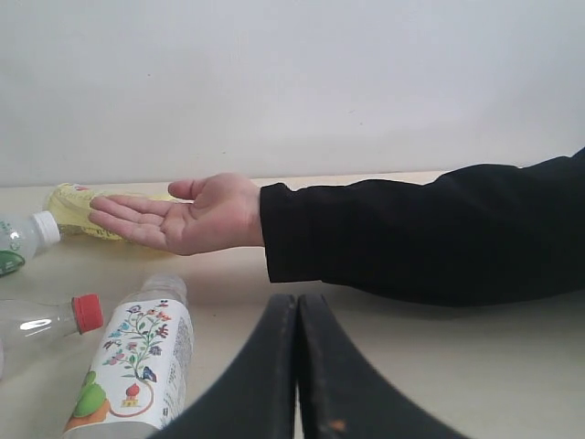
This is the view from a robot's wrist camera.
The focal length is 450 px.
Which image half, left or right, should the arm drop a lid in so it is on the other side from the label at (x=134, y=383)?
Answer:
Right
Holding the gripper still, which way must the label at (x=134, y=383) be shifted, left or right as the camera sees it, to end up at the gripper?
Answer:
Right
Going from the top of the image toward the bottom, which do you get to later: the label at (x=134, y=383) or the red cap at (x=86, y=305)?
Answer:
The label
